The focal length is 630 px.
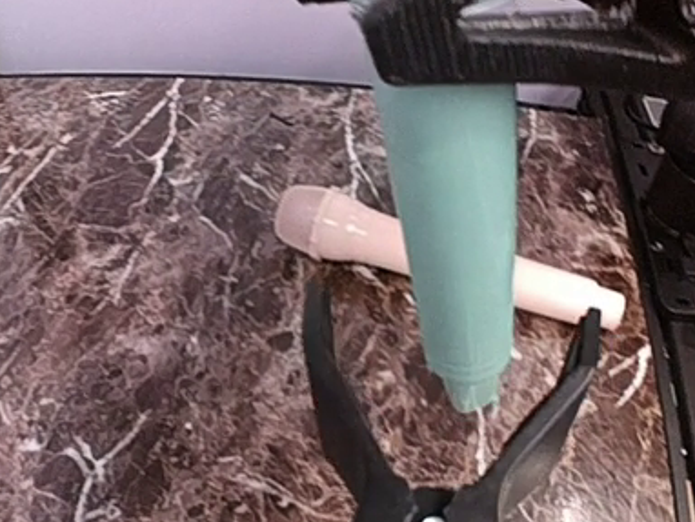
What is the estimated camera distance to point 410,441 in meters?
0.338

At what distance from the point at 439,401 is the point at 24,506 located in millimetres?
249

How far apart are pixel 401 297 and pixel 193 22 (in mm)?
407

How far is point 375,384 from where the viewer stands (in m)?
0.363

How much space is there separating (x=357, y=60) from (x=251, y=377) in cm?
39.3

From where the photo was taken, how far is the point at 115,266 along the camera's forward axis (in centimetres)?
42.3

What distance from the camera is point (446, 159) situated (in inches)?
5.40

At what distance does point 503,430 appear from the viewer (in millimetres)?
341

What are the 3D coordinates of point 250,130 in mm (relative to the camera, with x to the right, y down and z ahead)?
(-85, -113, 529)

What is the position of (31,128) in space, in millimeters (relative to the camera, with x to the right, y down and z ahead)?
(-303, -128, 539)

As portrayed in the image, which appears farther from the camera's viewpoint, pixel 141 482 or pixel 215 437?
pixel 215 437

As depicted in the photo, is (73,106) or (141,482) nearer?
(141,482)

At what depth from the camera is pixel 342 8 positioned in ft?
1.937

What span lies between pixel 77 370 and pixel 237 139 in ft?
0.794

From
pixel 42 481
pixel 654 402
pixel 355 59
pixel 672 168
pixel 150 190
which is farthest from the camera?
pixel 355 59

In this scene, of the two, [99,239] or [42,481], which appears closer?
[42,481]

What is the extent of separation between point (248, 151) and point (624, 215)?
12.23 inches

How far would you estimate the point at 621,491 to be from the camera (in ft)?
1.024

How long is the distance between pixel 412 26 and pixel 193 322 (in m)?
0.323

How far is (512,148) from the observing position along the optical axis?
143 mm

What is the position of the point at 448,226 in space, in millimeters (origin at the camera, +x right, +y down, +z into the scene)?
(25, -9, 153)

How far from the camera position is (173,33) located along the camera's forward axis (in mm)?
636

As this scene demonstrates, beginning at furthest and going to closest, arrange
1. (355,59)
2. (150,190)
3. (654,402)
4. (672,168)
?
(355,59), (150,190), (672,168), (654,402)
